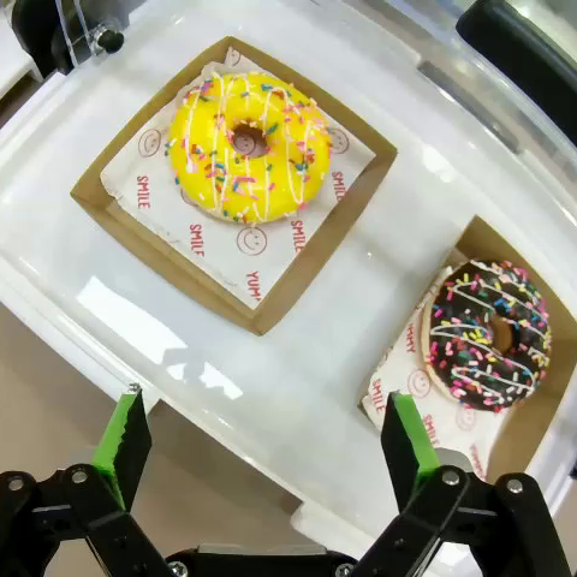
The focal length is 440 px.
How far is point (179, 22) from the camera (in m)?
0.265
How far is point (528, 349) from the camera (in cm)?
22.5
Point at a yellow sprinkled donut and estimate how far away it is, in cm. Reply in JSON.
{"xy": [249, 147], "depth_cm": 23.8}
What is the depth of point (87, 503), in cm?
8.4
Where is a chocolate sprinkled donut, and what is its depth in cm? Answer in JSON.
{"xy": [489, 334], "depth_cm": 22.6}
